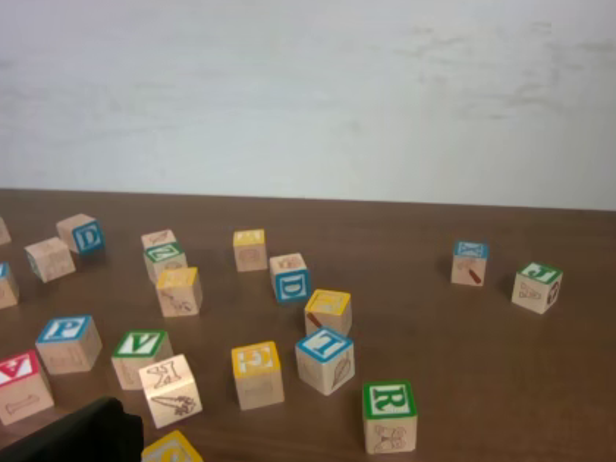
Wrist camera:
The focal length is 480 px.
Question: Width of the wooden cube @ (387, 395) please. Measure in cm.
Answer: 3.1 cm.

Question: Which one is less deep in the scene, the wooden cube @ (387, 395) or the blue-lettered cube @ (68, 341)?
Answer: The wooden cube.

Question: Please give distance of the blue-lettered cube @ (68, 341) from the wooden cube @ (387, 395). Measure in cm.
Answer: 23.7 cm.

